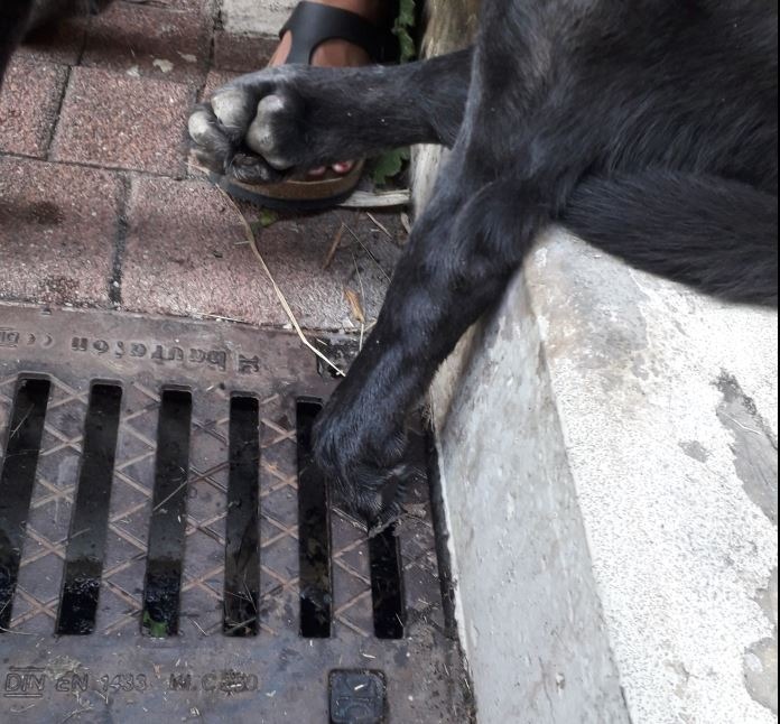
The span of the paving stone @ x=228, y=269 along its longest direction is 18.1 centimeters.
Side to side, the width of the drain grate slot @ x=90, y=512 is about 2.0 centimeters.
A ruler laid along the drain grate slot @ x=90, y=512 would read about 15.1 centimeters.
The z-distance from the camera to the drain grate slot @ x=90, y=512 is 73.4 centimeters.
